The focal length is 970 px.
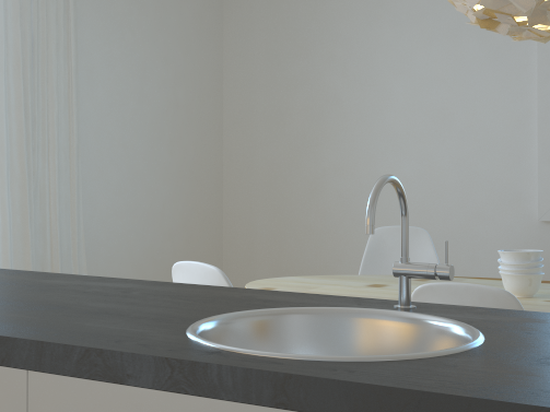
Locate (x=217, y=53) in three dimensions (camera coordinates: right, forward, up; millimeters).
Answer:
(-346, 5737, 916)

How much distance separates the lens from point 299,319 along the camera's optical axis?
5.02ft

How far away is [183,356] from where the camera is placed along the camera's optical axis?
1.17m

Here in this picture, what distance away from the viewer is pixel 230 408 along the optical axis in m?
1.12

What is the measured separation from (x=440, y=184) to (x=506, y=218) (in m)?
0.39

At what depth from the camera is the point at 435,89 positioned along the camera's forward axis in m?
5.15

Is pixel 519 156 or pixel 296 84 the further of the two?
pixel 296 84

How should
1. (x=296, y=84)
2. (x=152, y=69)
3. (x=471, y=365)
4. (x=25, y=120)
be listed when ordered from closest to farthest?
(x=471, y=365) → (x=25, y=120) → (x=152, y=69) → (x=296, y=84)

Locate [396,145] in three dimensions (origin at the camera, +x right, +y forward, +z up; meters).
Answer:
(0.66, 5.28, 0.33)

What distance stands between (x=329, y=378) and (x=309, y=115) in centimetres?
453

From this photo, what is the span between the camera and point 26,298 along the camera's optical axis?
5.41ft

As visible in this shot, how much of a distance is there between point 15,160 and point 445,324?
308cm

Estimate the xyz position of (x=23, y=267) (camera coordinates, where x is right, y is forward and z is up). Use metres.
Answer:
(-1.09, 4.19, -0.27)

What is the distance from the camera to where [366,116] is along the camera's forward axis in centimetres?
536

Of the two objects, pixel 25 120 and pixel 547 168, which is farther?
pixel 547 168

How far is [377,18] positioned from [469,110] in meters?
0.74

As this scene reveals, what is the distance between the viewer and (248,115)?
18.8ft

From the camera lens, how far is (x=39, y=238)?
171 inches

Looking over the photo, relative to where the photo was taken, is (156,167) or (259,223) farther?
(259,223)

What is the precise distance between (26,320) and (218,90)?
14.5 feet

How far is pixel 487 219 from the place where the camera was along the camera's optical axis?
5051 mm

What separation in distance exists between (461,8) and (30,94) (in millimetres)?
1992

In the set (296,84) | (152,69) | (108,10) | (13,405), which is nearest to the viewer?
(13,405)
